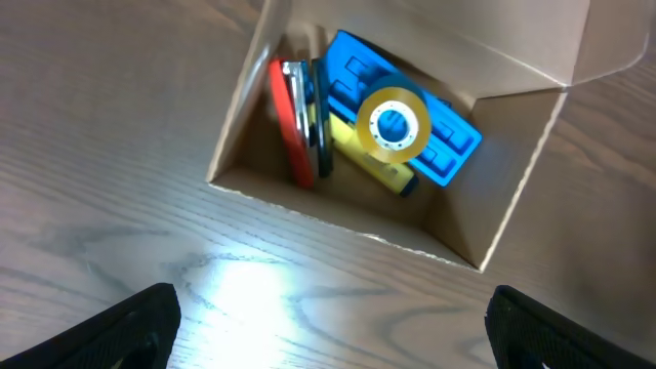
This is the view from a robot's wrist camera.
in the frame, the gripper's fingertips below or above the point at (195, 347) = above
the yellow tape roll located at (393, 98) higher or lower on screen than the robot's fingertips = higher
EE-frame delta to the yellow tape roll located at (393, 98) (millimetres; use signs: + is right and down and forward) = +45, -23, +169
